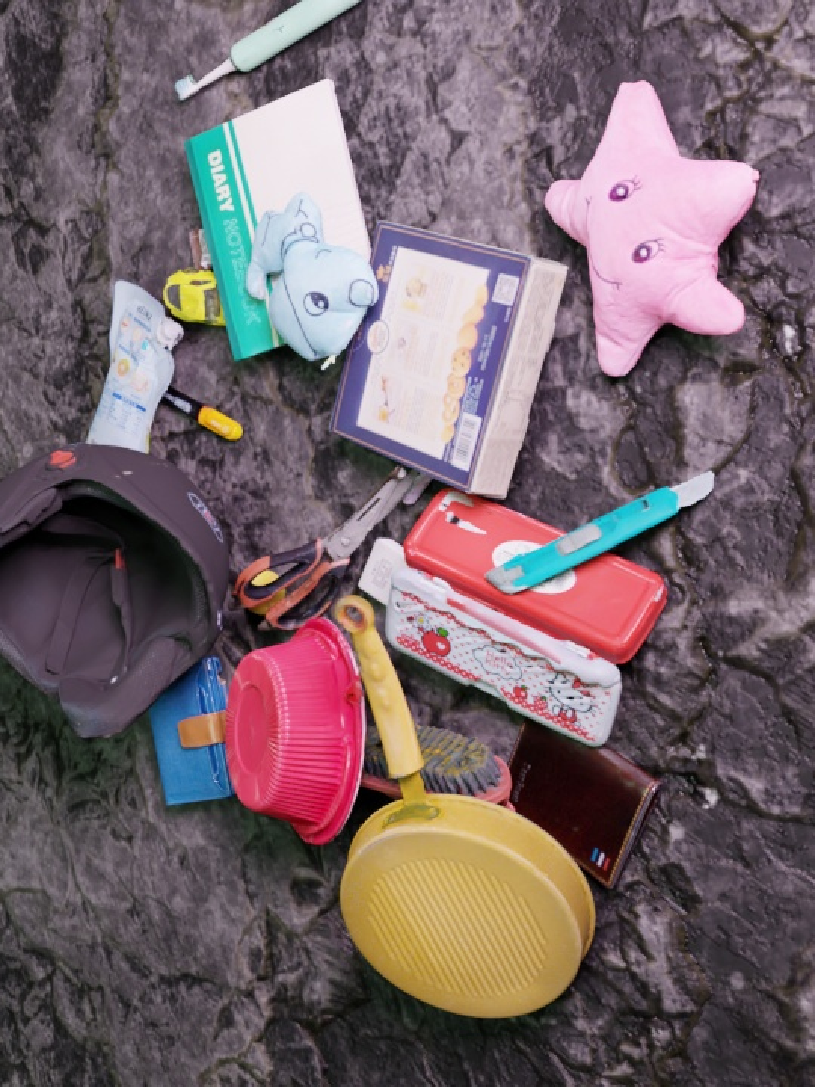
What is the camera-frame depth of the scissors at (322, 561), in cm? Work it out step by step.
Opposite edges: (238, 605), (431, 480)
Physical size across the line of sight ≈ 19.3 cm
Size in pixels = √((431 − 238)² + (605 − 480)²) = 230 px
Focal length ≈ 1380 px
Depth = focal length × physical size ÷ size in pixels = 1380 × 19.3 ÷ 230 = 115.8 cm
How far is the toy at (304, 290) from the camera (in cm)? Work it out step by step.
Opposite edges: (256, 228), (355, 334)
Physical size across the line of sight ≈ 12.0 cm
Size in pixels = √((355 − 256)² + (334 − 228)²) = 145 px
Depth = focal length × physical size ÷ size in pixels = 1380 × 12.0 ÷ 145 = 114.2 cm
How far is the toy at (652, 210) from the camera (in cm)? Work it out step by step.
Opposite edges: (628, 81), (628, 373)
Physical size across the line of sight ≈ 20.3 cm
Size in pixels = 373 − 81 = 292 px
Depth = focal length × physical size ÷ size in pixels = 1380 × 20.3 ÷ 292 = 95.9 cm
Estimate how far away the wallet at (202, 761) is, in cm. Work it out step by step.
Opposite edges: (203, 658), (222, 799)
Physical size across the line of sight ≈ 13.5 cm
Size in pixels = √((222 − 203)² + (799 − 658)²) = 142 px
Depth = focal length × physical size ÷ size in pixels = 1380 × 13.5 ÷ 142 = 131.2 cm
